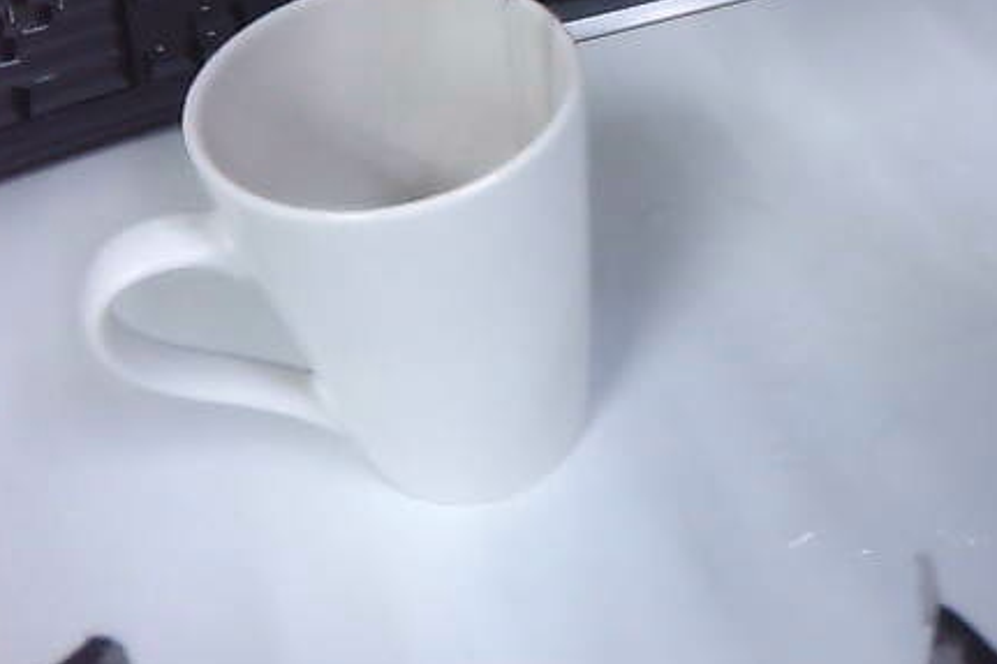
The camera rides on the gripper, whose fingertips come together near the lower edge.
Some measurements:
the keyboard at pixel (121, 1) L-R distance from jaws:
left: 7.9 in
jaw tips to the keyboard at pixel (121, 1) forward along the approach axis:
14.1 in
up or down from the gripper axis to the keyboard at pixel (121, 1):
down
